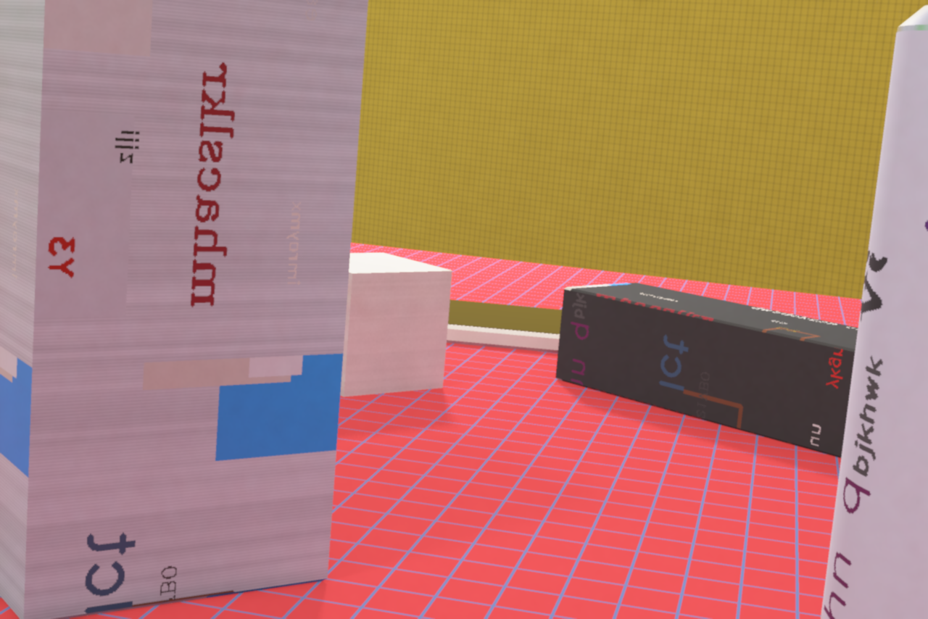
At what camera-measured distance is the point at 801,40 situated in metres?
3.796

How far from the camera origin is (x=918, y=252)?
0.251 m

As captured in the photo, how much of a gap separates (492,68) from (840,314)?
366.7 cm

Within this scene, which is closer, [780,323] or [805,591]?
[805,591]

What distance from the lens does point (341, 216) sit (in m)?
0.307

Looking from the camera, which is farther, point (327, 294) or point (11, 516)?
point (327, 294)

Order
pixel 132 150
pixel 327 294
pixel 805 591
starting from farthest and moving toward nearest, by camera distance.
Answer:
pixel 805 591
pixel 327 294
pixel 132 150

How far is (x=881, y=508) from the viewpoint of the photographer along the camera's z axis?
0.849 feet

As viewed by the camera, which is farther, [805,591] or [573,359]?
[573,359]

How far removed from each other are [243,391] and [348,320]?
0.197m

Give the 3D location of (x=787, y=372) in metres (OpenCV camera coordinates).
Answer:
(0.110, 0.021, 0.485)

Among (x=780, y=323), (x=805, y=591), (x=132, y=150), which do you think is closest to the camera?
(x=132, y=150)

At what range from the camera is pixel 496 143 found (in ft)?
14.440

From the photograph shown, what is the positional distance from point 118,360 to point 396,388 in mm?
236

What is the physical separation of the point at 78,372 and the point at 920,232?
0.526 feet

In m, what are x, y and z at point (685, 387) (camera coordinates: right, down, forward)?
(0.080, 0.028, 0.516)

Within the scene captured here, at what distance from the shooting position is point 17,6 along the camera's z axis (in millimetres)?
277

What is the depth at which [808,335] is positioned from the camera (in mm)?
488

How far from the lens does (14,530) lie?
0.287 meters

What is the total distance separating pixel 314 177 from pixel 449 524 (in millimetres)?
112

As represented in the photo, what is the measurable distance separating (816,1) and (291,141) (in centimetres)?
368.0

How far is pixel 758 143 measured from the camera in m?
3.892

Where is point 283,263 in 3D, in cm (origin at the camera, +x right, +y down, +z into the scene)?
(-3.8, -1.0, 30.1)
